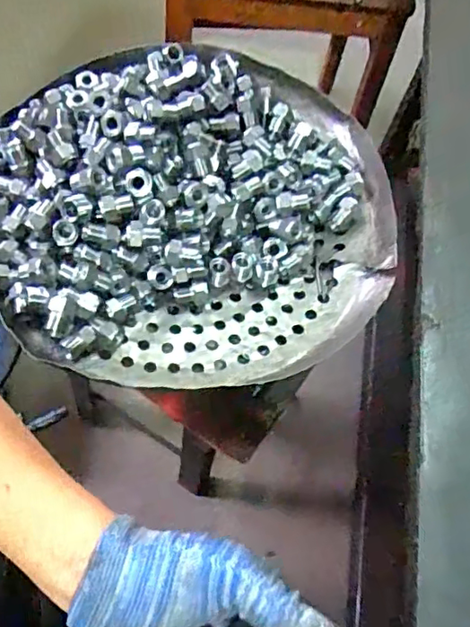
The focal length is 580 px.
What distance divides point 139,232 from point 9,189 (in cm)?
13.0

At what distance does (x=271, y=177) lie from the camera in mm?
553

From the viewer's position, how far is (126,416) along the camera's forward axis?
3.002ft

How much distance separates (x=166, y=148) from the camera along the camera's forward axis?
1.731 ft

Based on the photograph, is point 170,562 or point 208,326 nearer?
point 170,562

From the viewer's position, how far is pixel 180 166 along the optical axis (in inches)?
20.82

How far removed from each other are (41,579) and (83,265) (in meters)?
0.26

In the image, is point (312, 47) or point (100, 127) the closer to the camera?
point (100, 127)

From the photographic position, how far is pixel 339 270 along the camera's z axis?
55.1 cm

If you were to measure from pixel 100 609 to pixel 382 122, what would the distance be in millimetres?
993

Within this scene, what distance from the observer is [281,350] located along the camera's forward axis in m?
0.50

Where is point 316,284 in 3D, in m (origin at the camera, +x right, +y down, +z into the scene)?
(0.071, -0.025, 0.551)

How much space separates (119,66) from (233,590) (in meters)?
0.52

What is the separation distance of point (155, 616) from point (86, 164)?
0.36m

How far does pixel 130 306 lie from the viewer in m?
0.50

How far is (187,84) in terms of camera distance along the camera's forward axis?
590 mm

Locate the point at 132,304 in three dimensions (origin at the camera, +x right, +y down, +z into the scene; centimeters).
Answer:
(-9.2, -0.7, 50.0)

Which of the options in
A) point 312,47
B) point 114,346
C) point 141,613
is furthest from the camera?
point 312,47

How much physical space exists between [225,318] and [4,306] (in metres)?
0.20

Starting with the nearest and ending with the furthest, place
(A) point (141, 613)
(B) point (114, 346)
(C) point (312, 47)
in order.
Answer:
(A) point (141, 613) < (B) point (114, 346) < (C) point (312, 47)

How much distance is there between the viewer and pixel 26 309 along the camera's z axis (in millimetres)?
468

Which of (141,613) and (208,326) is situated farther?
(208,326)

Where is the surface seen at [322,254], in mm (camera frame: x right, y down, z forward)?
(79, -54, 566)
